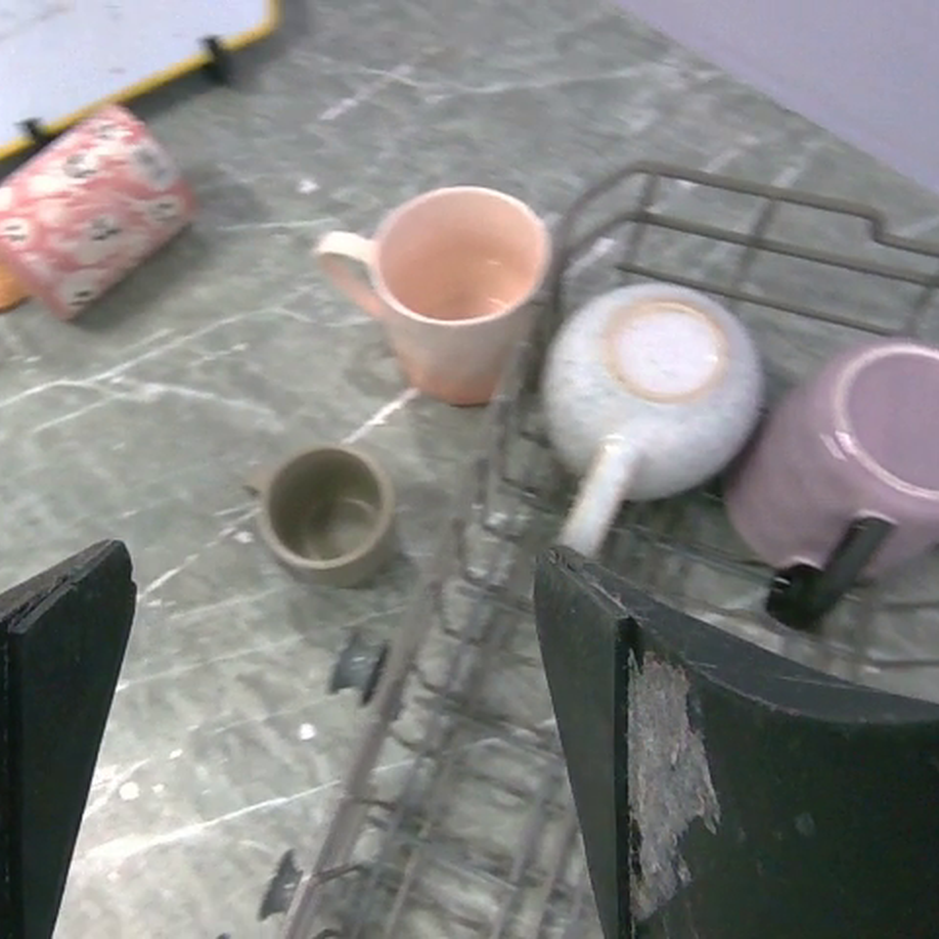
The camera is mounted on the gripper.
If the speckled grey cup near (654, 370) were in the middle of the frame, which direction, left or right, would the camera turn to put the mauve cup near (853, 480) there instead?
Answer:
Right.
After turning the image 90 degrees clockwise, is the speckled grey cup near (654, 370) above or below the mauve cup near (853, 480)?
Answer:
Above.
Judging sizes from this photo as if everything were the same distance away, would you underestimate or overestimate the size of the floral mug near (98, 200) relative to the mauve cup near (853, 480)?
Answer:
Underestimate.
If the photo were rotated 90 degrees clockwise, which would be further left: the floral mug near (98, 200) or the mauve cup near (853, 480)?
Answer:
The mauve cup.
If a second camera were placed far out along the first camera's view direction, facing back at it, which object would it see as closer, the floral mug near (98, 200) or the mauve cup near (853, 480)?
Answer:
The floral mug.
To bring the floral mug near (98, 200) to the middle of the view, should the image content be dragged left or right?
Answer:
Right.
